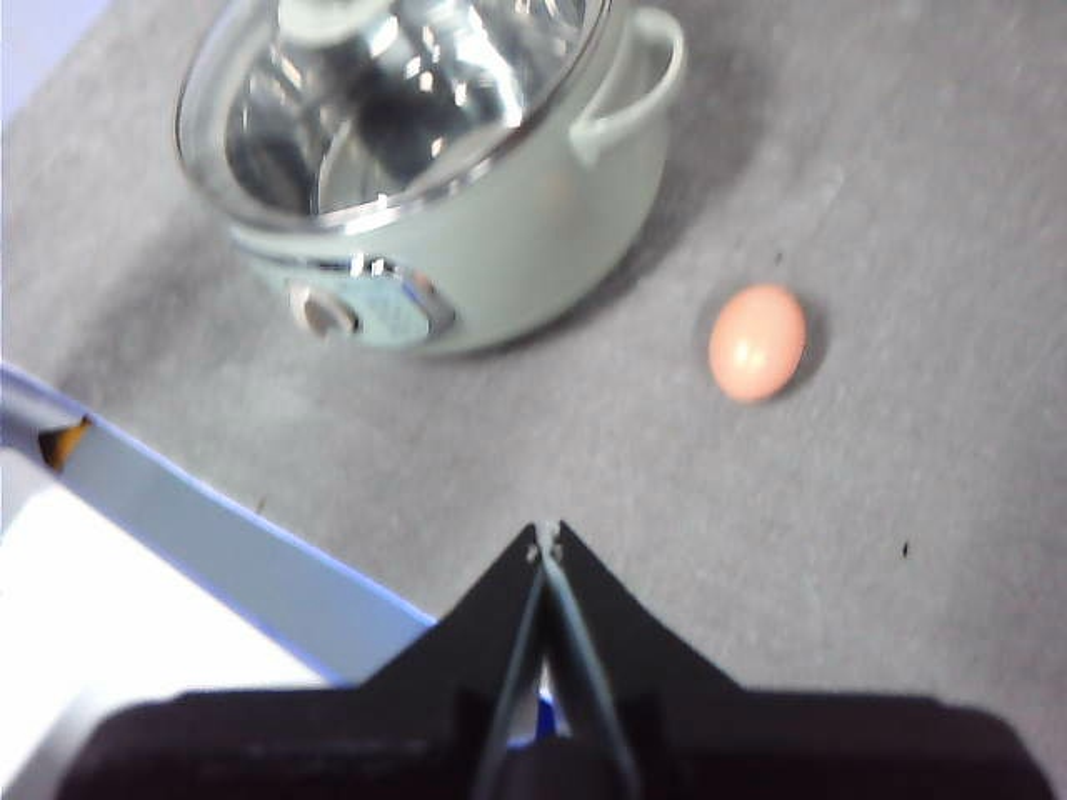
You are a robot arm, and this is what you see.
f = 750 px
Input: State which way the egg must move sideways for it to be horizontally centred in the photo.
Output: left
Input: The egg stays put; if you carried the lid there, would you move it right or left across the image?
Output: right
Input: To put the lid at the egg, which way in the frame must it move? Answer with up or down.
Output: down
